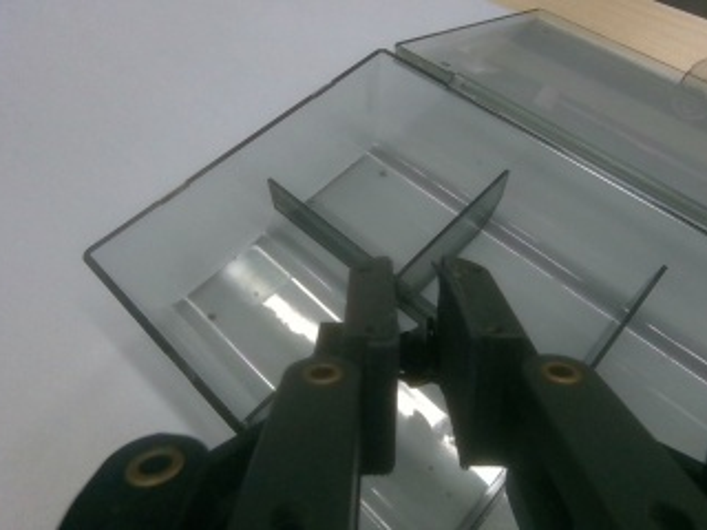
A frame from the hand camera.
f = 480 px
Prompt: For this image, determine the depth of the surface at (153, 378). Round it. Answer in a sentence.
Response: Measured from the camera, the surface at (153, 378) is 0.16 metres away.

Prompt: I'd like to know how much farther the surface at (275, 32) is than the surface at (478, 246) from where the camera is. Round it. Answer in a sentence.
Response: The difference in camera distance, the surface at (275, 32) minus the surface at (478, 246), is 0.08 metres.

Prompt: Hey, which is nearer the camera, the surface at (387, 73) or the surface at (646, 76)? Answer in a sentence.
Response: In the comparison between the surface at (387, 73) and the surface at (646, 76), the closer to the camera is the surface at (387, 73).

Prompt: Is the camera more than 0.3 metres away from the surface at (224, 228)?
Response: No

Prompt: What distance separates the surface at (677, 303) from the camera? Round it. Answer in a sentence.
Response: In camera coordinates, the surface at (677, 303) has a depth of 0.16 metres.

Prompt: Give me the direct distance from the surface at (646, 76) to the surface at (275, 32). Round it. Answer in a sentence.
Response: Taking depth into account, the surface at (646, 76) and the surface at (275, 32) are 0.19 metres apart.

